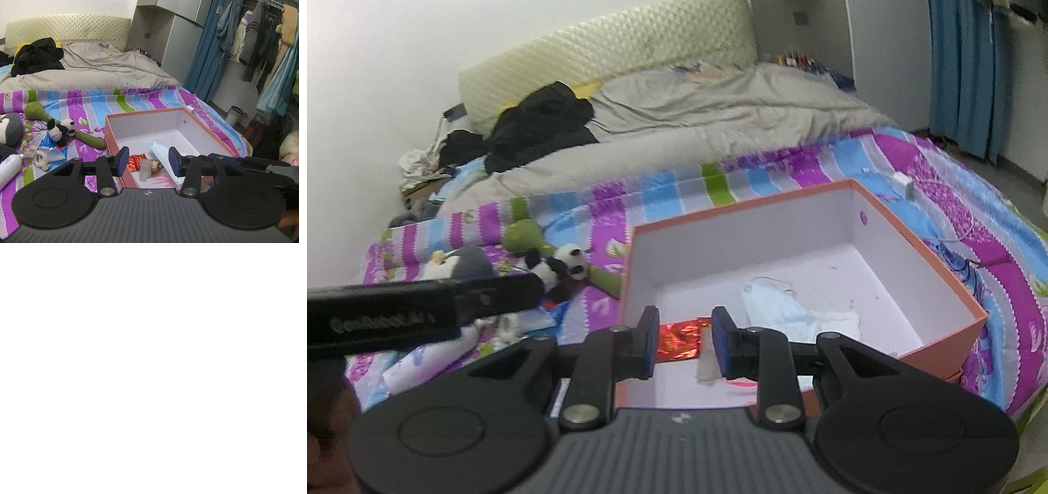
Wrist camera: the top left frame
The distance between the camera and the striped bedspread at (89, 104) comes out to 62.8cm.
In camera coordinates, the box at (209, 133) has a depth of 48.0cm.
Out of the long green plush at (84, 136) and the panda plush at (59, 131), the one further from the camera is the long green plush.
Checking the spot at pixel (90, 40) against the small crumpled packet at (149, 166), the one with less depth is the small crumpled packet at (149, 166).
